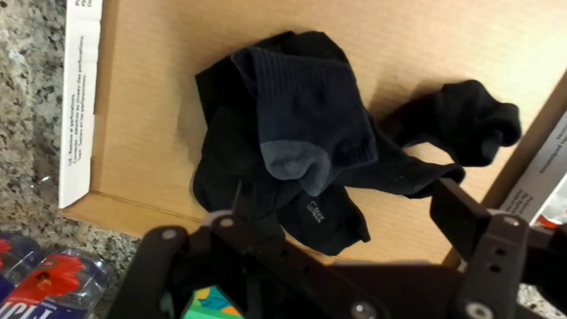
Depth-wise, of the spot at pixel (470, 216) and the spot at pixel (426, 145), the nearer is the spot at pixel (470, 216).
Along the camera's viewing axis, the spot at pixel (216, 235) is 10.9 centimeters out.
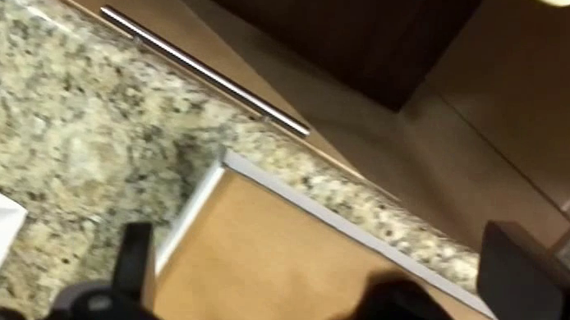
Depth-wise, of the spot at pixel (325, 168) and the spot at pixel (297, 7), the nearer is the spot at pixel (325, 168).
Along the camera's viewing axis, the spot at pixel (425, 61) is 124.6 centimeters out.
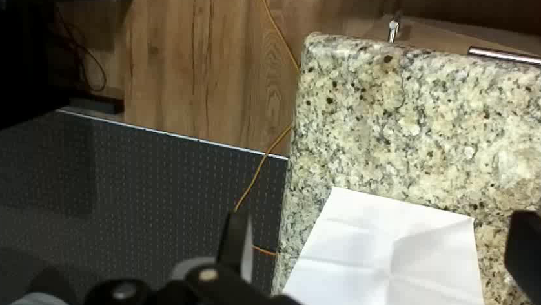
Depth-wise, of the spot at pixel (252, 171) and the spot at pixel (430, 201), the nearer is the spot at pixel (430, 201).
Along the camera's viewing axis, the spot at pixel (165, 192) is 155.6 centimeters out.
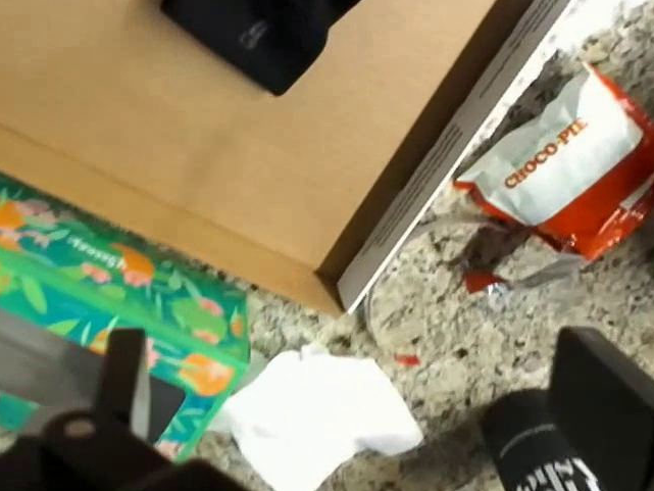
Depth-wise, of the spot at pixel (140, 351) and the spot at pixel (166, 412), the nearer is the spot at pixel (140, 351).
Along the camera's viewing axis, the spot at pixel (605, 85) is 47.8 centimeters out.
